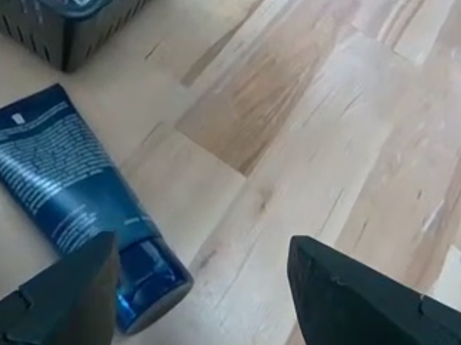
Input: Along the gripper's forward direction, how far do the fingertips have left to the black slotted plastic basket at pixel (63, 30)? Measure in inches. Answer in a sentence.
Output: In the gripper's forward direction, the gap from the tips to the black slotted plastic basket at pixel (63, 30) measures 2.8 in.
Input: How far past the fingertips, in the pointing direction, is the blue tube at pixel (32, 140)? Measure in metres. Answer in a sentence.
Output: The fingertips would draw level with the blue tube at pixel (32, 140) after a forward move of 0.074 m.
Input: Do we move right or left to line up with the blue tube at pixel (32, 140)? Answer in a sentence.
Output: From the hand's current position, the blue tube at pixel (32, 140) is to the left.
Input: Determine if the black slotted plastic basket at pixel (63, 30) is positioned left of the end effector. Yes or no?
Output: yes
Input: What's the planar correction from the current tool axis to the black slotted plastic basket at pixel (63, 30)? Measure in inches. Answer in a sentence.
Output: Aligning the claw with the black slotted plastic basket at pixel (63, 30) in gripper coordinates takes 1.8 in to the left and 2.0 in up.
